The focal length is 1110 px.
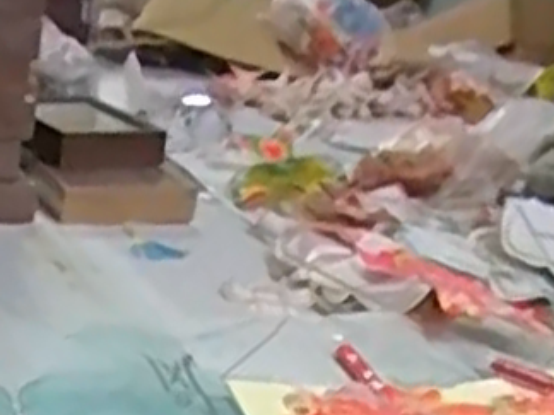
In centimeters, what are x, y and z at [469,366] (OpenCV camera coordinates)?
(17.2, 14.4, 105.7)

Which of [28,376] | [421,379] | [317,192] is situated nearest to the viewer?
[28,376]

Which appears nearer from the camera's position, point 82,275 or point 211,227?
point 82,275

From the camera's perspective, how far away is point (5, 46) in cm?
120.2

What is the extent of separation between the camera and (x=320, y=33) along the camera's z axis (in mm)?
2363

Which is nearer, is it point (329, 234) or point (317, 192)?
point (329, 234)

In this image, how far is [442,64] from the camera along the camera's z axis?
7.574ft

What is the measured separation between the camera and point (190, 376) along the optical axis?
92.9cm

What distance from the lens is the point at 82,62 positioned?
5.673 feet

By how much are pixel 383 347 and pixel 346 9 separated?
4.835ft

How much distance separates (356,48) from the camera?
236.0 cm

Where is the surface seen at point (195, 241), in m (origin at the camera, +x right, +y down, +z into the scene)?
(-0.095, 0.040, 1.297)

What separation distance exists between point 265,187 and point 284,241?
0.22 metres

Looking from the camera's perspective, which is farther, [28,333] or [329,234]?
[329,234]

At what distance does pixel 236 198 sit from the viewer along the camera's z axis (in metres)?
1.44

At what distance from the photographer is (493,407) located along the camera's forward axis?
91.8cm

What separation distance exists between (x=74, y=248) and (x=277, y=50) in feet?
4.42

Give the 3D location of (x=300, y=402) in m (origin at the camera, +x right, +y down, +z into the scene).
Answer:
(0.017, 0.157, 0.916)

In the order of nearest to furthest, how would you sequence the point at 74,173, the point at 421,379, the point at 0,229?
the point at 421,379
the point at 0,229
the point at 74,173

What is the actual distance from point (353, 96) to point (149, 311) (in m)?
1.17

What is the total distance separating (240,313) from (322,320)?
0.259 ft

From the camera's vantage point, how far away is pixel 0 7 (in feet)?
3.98

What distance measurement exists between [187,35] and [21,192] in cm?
127.8
